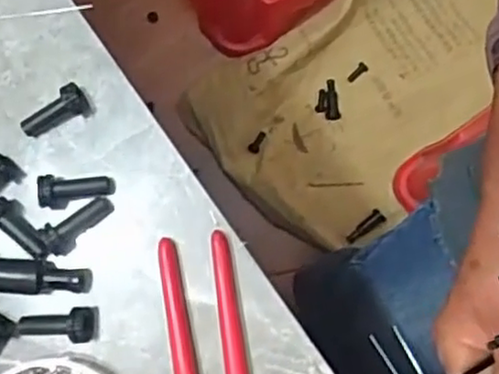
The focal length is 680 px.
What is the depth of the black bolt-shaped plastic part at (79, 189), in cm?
37.4
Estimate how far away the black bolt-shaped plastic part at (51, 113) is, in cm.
38.4
